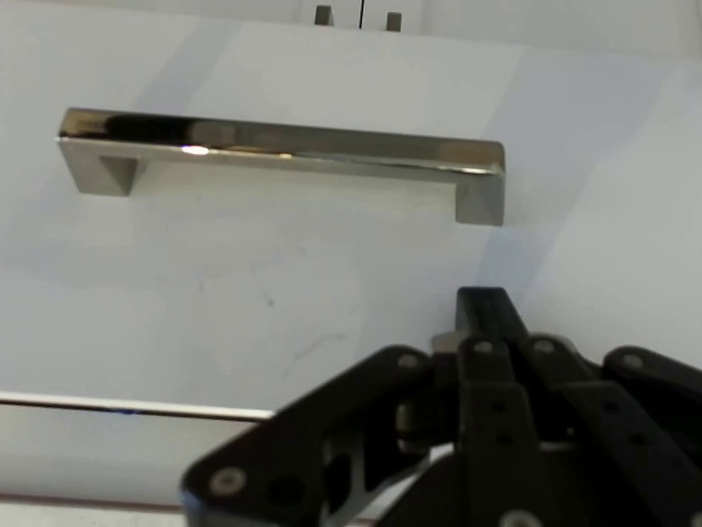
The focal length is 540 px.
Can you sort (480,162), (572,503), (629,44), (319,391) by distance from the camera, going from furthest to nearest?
(629,44) → (480,162) → (319,391) → (572,503)

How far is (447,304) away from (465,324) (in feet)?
0.17

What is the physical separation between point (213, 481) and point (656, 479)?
0.07 m

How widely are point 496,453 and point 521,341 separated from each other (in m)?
0.05

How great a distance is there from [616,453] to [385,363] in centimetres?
4.9

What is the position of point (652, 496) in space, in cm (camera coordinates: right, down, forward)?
(4.2, 3.2, 7.2)

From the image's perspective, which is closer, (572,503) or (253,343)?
(572,503)

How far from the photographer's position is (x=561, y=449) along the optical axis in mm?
94

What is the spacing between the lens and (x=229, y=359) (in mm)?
192

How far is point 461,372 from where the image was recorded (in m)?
0.12

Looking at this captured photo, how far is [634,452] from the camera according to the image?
82 millimetres

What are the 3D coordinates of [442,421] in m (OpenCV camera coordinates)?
(0.021, 0.037, 0.123)

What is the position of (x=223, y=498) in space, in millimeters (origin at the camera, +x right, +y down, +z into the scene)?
(-19, 36, 83)

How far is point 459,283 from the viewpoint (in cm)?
20.2

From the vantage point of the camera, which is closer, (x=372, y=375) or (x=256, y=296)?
(x=372, y=375)

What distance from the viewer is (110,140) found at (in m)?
0.19

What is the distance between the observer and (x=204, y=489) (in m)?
0.08

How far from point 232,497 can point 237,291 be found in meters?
0.12

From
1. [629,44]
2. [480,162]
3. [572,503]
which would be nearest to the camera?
[572,503]

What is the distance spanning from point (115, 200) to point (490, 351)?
0.545 ft

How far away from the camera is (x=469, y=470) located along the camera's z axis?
7.9 cm

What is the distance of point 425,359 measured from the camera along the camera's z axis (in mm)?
121
